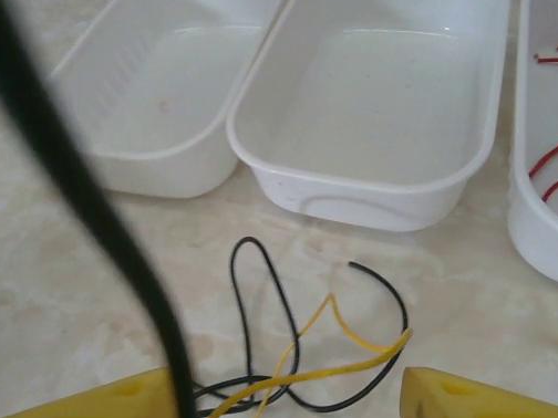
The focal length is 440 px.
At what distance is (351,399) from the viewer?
0.23m

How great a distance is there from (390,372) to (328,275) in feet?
0.23

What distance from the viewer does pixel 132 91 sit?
42.2cm

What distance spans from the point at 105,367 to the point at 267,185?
153 millimetres

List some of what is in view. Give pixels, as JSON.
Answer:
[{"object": "yellow cable", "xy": [322, 373]}, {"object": "blurred black strand", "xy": [45, 143]}, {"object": "thin black cable", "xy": [283, 300]}]

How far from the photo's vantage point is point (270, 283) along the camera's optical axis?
0.28 m

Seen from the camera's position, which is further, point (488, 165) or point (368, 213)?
point (488, 165)

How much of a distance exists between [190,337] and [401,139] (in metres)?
0.21

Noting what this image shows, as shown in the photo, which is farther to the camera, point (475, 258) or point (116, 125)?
point (116, 125)

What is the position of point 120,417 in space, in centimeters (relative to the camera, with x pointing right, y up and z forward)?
(-2.5, -3.3, 6.8)

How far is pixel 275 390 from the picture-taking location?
0.801 ft

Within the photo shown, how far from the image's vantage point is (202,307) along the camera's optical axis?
0.28 meters

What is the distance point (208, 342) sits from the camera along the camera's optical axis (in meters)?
0.27

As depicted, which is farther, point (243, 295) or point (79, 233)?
point (79, 233)

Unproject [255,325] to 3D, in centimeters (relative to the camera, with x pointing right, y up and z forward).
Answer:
(-1.5, -7.3, 27.0)

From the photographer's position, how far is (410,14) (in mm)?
393

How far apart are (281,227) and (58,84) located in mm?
212

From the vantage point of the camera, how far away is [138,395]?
76 mm
